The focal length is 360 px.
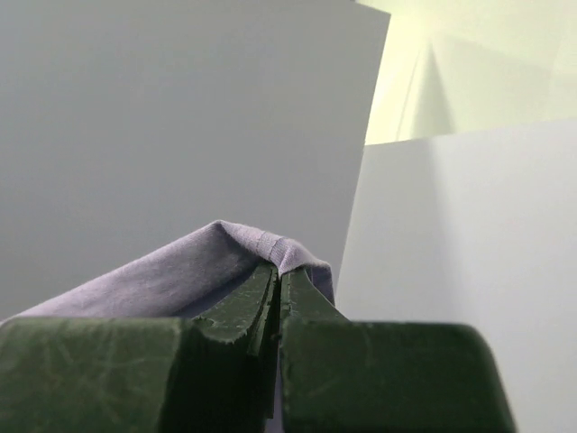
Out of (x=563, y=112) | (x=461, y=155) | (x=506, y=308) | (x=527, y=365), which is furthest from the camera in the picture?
(x=563, y=112)

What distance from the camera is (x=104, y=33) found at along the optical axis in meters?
0.698

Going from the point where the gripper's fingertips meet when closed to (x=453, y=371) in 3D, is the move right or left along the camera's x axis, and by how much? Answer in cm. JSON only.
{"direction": "right", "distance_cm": 1.9}

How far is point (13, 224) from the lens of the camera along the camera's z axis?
71.4cm

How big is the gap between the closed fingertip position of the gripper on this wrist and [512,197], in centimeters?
50.5

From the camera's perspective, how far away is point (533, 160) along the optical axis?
0.513 m

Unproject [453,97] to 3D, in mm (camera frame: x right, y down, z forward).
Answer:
(427, -315, 950)

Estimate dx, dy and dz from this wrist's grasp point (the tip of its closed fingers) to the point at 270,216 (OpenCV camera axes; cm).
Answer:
(-5.4, -1.5, 67.5)

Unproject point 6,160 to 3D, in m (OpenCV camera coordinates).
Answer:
(-0.572, -0.108, 0.694)

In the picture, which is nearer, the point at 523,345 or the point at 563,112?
the point at 523,345

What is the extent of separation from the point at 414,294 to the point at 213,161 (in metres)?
0.497

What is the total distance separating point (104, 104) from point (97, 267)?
34.7 centimetres

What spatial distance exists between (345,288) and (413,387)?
2.824ft

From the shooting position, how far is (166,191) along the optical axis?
0.770 m

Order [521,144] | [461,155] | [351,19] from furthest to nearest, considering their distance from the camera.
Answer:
[351,19] → [461,155] → [521,144]

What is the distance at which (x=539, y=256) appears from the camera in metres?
0.474

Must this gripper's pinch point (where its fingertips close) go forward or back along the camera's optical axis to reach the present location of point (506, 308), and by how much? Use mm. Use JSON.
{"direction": "forward", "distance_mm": 344}

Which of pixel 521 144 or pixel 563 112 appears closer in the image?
pixel 521 144

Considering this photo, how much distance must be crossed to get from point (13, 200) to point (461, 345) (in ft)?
2.931

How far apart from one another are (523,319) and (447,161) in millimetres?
304

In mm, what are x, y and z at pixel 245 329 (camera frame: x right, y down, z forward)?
(-10, 23, 71)

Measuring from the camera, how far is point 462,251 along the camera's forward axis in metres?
0.580

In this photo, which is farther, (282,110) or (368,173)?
(368,173)

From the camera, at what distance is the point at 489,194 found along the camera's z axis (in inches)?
22.15

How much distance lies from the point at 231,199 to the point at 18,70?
0.476 metres

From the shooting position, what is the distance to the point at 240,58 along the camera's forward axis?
2.505 feet

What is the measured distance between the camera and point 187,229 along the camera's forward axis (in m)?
0.791
